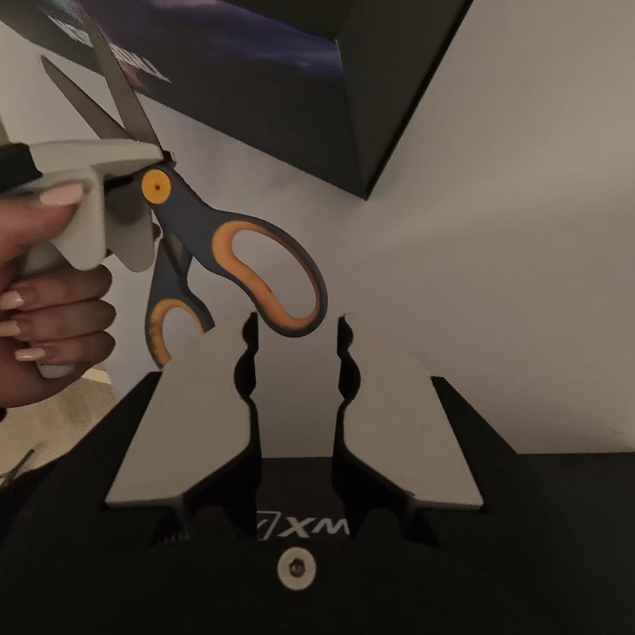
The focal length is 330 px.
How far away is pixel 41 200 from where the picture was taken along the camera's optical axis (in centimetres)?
15.8

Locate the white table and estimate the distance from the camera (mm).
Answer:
[503,247], 343 mm

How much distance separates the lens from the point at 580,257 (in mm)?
329

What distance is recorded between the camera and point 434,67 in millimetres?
353

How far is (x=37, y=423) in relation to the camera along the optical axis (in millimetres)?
1436

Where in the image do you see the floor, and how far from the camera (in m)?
(40,415), 1.434 m

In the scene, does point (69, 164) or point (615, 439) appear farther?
point (615, 439)

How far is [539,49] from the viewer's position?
0.340 meters

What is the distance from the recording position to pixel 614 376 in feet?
1.055

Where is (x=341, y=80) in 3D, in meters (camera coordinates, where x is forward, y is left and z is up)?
(0.186, -0.011, 0.125)

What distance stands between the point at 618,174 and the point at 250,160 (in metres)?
0.367

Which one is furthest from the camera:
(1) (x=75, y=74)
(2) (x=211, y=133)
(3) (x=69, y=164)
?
(1) (x=75, y=74)

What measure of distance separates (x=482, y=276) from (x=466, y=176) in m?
0.102

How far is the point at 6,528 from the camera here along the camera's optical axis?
0.801 ft

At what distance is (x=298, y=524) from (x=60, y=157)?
0.283 m

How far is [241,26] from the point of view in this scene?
18.3 centimetres

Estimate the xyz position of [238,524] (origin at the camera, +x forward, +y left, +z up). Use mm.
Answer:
(251, 65, -171)

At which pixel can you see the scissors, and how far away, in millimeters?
(204,226), 179 millimeters

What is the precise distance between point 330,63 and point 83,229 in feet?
0.500

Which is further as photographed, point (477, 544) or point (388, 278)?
point (388, 278)
